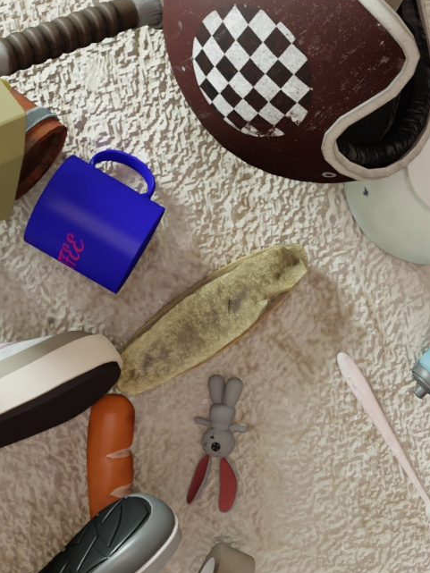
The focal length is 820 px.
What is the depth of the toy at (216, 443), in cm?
69.1
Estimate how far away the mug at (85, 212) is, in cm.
65.9
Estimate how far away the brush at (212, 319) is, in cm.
67.7
